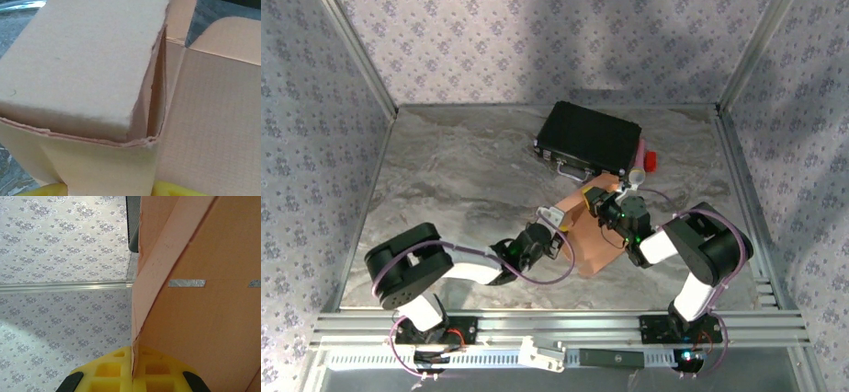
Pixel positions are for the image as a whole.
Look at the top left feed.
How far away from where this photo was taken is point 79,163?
0.071 m

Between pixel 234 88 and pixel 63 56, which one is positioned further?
pixel 234 88

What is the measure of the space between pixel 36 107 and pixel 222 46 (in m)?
0.180

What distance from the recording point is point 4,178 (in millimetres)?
144

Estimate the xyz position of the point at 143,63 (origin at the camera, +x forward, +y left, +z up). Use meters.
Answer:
(0.065, -0.003, 0.009)

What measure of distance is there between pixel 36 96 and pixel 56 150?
16 mm

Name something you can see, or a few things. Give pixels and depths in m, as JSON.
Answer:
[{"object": "box", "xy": [86, 50], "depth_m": 0.069}]

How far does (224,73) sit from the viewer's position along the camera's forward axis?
19.4 cm

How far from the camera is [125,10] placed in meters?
0.077

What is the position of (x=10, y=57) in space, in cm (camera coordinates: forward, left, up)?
(6.8, 3.3, 1.1)

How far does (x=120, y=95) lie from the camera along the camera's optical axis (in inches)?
2.37

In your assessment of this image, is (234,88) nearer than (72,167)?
No

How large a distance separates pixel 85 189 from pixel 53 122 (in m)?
0.037

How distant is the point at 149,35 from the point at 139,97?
0.064ft

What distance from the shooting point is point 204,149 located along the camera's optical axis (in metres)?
0.161

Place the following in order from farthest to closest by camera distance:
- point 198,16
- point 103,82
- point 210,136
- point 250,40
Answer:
point 198,16
point 250,40
point 210,136
point 103,82

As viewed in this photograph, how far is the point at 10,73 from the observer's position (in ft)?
0.213

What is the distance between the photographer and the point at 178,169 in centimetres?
15.3
